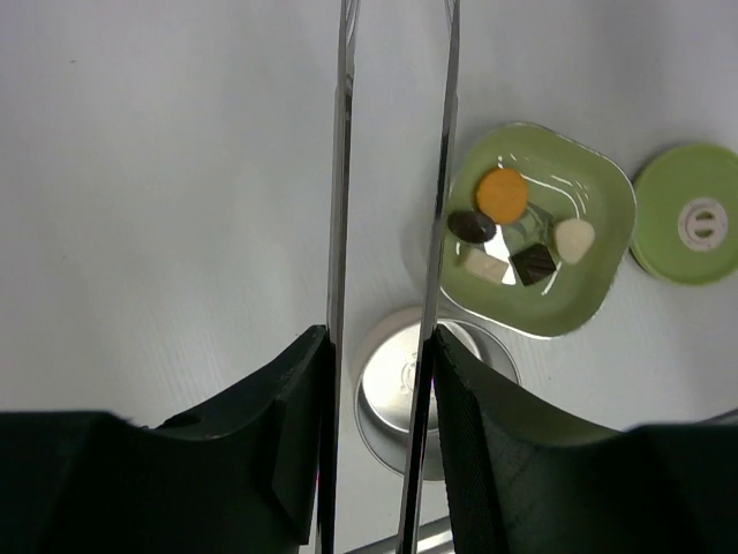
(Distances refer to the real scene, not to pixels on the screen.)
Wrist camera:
What's the as-the-crow-flies distance from the point at 566,341 to the point at 249,90? -> 32.1 cm
Which one is less deep in the scene, the point at 635,67 or the point at 90,470? -> The point at 90,470
Guess how far the point at 566,341 is from the lens. -> 37.5 cm
